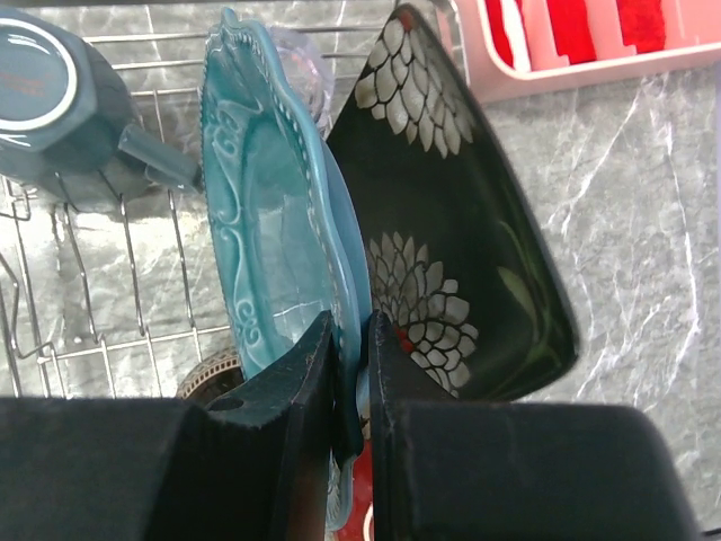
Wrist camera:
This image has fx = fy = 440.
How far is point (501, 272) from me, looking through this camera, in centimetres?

19.4

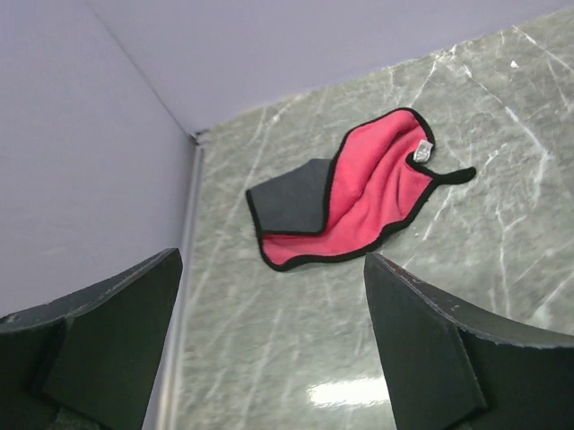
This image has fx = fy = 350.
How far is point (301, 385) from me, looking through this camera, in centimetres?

36.5

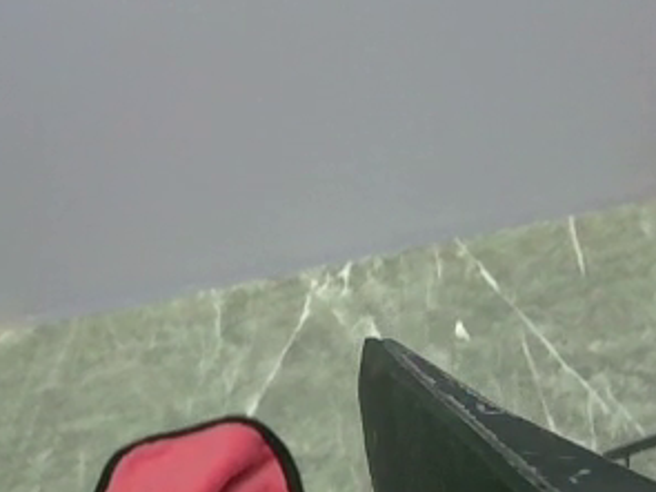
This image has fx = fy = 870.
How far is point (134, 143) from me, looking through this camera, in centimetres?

57.1

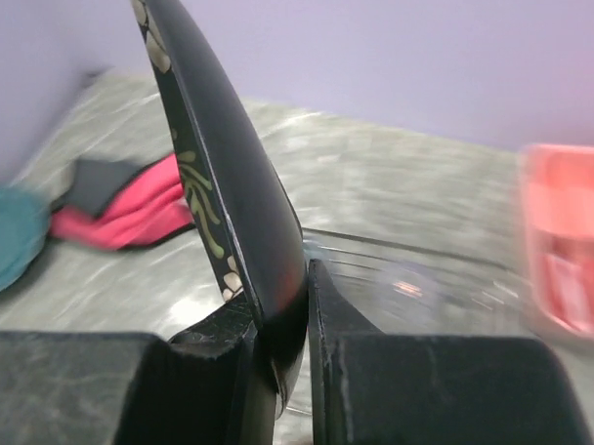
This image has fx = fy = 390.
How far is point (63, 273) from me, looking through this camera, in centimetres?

58.3

